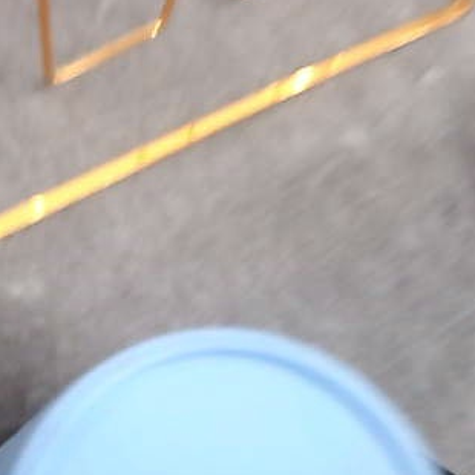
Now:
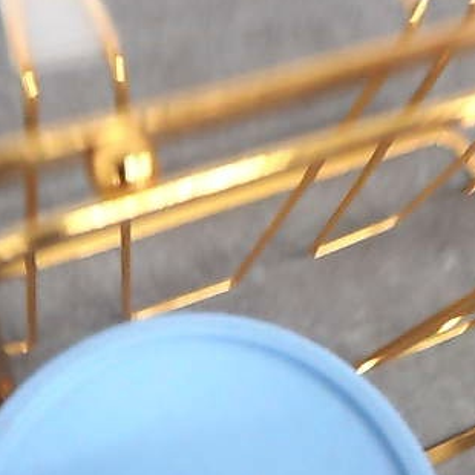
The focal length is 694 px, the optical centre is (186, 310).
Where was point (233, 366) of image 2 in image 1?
moved
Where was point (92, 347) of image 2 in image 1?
moved
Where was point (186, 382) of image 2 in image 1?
moved
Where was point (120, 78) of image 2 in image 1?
out of view
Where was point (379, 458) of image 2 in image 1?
moved
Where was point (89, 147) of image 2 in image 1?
moved
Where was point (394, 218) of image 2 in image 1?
out of view
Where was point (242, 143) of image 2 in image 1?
out of view
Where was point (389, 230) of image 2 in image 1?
out of view
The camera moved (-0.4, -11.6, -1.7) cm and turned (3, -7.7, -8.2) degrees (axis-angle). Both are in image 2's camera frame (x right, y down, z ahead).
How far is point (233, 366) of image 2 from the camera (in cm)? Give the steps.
Match in image 1: it moved, so can't triangulate
Estimated depth ≈ 8.4 cm
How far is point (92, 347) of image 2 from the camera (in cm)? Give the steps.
Match in image 1: it moved, so can't triangulate
Estimated depth ≈ 8.4 cm
